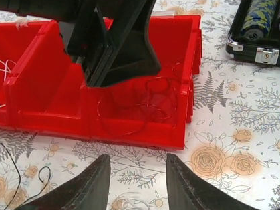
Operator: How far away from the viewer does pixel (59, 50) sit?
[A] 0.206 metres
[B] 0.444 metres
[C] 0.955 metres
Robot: B
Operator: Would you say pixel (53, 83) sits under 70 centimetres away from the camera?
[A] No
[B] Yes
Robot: B
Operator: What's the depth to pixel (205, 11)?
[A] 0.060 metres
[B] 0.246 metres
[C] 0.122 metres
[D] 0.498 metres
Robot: D
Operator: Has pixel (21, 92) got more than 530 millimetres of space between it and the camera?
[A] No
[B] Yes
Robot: A
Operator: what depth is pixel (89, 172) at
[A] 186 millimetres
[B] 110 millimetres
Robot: B
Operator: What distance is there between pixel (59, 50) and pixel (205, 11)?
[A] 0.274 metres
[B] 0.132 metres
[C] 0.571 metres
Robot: A
